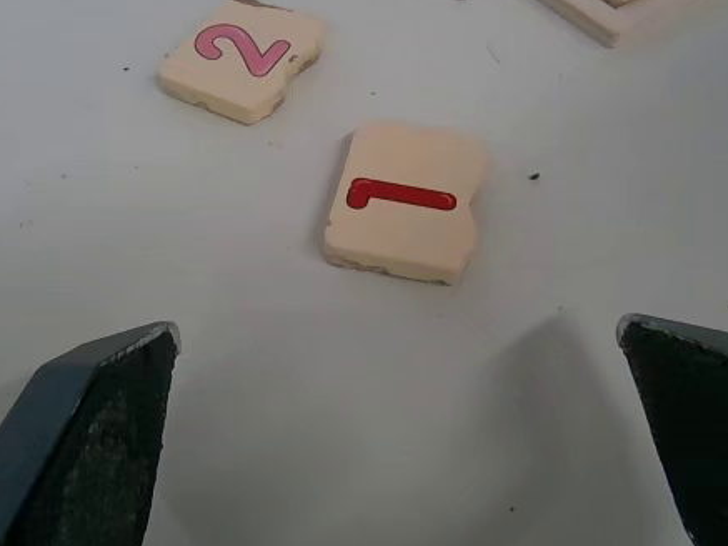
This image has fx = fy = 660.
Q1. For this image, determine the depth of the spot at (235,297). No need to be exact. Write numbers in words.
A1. Twelve centimetres.

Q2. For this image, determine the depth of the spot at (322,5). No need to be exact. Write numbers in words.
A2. Seventeen centimetres.

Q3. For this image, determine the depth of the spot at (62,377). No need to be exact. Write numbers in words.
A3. Seven centimetres.

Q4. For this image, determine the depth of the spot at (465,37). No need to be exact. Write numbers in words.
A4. Sixteen centimetres.

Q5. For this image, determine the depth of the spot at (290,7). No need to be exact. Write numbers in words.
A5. Sixteen centimetres.

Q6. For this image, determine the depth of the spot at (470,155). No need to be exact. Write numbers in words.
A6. Fourteen centimetres.

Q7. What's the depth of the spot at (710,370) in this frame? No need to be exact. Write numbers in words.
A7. Eight centimetres.

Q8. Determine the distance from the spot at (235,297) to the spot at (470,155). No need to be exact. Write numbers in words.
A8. Six centimetres.

